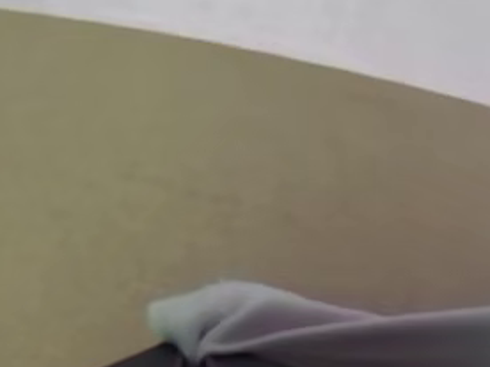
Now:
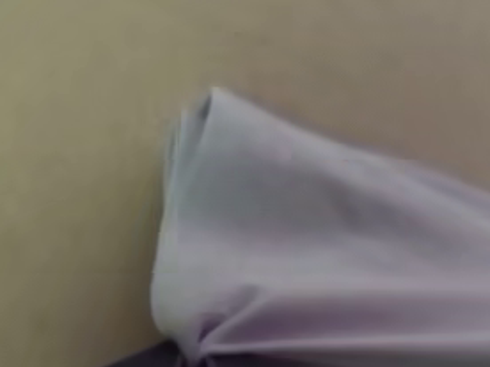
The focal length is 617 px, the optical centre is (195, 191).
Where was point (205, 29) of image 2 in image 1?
[194, 198]
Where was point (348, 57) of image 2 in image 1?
[316, 203]
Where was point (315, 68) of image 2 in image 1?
[288, 217]
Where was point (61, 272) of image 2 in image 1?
out of view
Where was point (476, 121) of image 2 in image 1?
[434, 236]
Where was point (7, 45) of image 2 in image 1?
[40, 227]
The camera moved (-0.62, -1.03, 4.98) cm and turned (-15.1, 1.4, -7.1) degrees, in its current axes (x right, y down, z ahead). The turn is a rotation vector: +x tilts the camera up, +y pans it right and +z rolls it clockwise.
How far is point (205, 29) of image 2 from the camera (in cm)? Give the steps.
In image 1: (194, 198)
Lens distortion: too large to triangulate
Depth ≈ 21.5 cm
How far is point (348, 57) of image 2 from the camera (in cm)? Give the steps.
In image 1: (316, 203)
Lens distortion: too large to triangulate
Depth ≈ 23.2 cm
